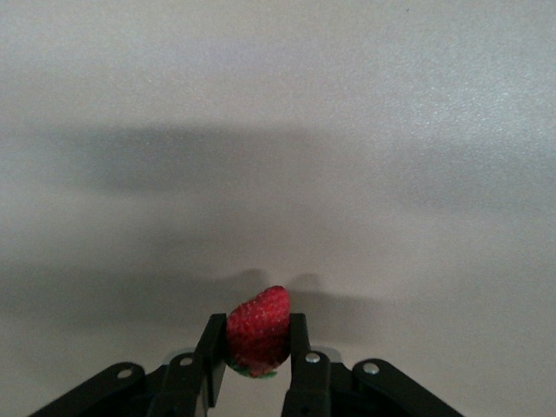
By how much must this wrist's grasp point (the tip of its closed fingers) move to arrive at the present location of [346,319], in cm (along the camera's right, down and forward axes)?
(4.4, -0.5, 0.3)

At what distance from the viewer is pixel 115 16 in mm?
147

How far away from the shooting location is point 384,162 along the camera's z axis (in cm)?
14.9

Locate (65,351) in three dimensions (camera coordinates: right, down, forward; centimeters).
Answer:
(-12.5, 8.3, 19.4)

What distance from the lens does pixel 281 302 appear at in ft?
0.50

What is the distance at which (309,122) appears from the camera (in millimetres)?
149

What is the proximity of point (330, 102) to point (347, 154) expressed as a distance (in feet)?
0.08

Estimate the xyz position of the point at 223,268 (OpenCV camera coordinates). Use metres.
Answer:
(-0.028, 0.029, 0.168)

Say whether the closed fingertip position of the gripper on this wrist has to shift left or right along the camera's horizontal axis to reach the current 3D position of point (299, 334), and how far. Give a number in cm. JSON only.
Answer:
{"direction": "right", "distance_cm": 1.9}

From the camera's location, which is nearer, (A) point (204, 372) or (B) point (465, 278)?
(A) point (204, 372)

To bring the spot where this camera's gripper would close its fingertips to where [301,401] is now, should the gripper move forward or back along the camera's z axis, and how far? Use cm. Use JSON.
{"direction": "back", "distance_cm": 7.6}

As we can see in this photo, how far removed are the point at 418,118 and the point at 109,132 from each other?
142 mm

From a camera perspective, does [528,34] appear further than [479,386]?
No

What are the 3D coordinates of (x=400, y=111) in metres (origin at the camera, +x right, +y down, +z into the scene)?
(0.051, -0.042, 0.143)

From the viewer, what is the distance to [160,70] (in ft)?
0.49

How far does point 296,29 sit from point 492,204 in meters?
0.11

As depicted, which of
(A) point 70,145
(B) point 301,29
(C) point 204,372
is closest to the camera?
(C) point 204,372

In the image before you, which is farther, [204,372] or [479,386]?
[479,386]

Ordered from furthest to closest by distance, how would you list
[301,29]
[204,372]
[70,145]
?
[70,145] → [301,29] → [204,372]

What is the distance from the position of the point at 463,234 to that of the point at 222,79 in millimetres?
128

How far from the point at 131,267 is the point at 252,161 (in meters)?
0.09

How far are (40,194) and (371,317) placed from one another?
0.18 meters

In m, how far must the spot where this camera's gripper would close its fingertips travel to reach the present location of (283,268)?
0.03

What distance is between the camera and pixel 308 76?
14.5 cm

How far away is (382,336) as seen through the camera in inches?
6.58

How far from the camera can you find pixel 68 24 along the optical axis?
0.15 meters

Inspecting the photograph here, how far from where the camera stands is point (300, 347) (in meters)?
0.13
